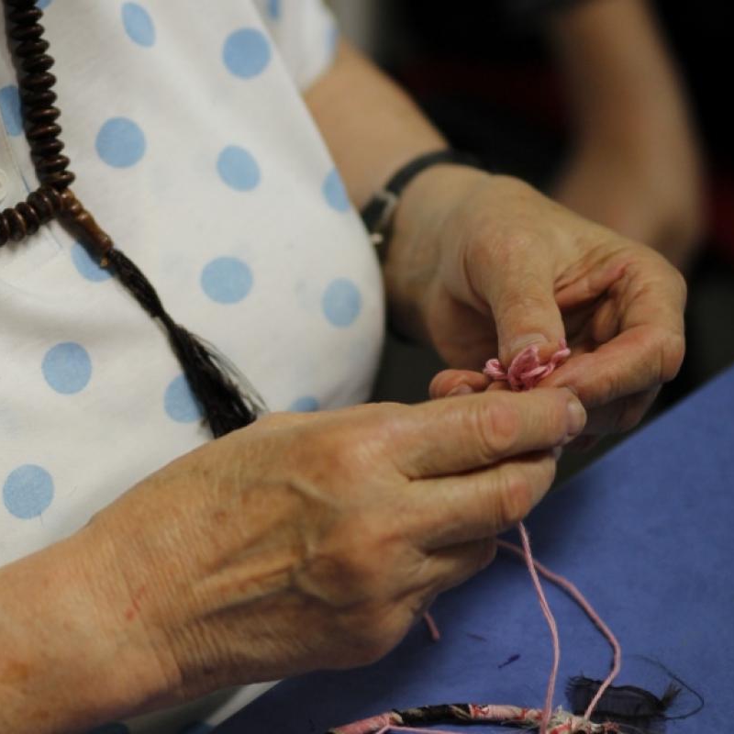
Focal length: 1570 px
Operator: I'm curious how long the pink yarn at [527, 367] is.
Robot: That's around 3.1 centimetres.
Operator: Could you work out the distance between the black wristwatch at [395, 187] and the pink yarn at [527, 367]?
Robot: Approximately 16.2 centimetres.
Operator: Along the viewing direction, how far away is the pink yarn at [527, 367]?
Robot: I'd say 54.5 centimetres.
